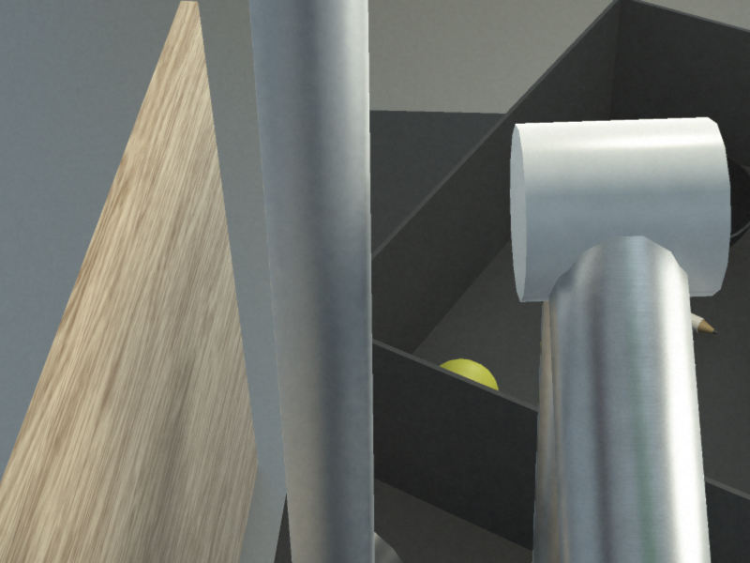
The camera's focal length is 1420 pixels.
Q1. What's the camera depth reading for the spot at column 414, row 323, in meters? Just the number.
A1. 1.37

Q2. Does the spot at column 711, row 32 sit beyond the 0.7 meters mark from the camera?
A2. Yep

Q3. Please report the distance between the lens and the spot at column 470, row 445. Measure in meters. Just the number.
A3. 1.17

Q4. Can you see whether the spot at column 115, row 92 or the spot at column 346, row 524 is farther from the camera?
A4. spot at column 115, row 92

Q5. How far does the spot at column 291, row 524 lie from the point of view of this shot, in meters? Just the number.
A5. 0.94

